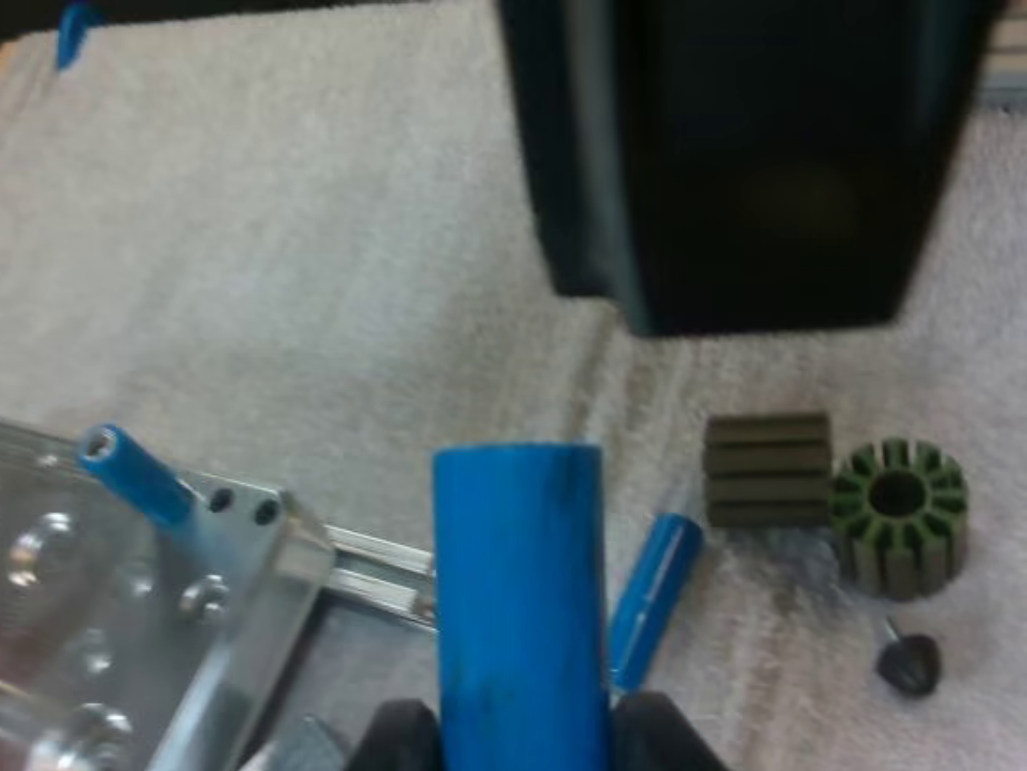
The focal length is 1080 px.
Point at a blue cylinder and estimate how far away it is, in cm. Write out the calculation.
Pixel: (518, 508)
Edge pixels: (440, 653), (602, 648)
Size in the image = √((602 - 440)² + (653 - 648)²) = 162 px
True size ≈ 1.4 cm
Depth = focal length × true size / size in the image = 1080 × 1.4 / 162 = 9.3 cm
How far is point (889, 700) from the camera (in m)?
0.34
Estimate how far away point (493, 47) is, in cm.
57.4
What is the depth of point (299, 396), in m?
0.50
